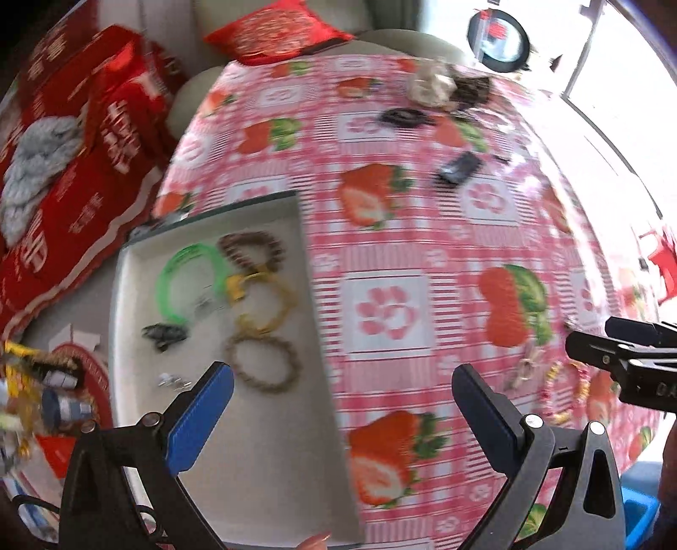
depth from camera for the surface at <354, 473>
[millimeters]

Approximately 166 millimeters

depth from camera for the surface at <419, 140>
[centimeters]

Approximately 28 centimeters

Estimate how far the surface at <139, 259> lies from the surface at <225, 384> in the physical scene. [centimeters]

Approximately 22 centimeters

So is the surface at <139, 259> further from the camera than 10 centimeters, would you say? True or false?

True

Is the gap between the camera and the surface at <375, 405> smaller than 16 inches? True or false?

True

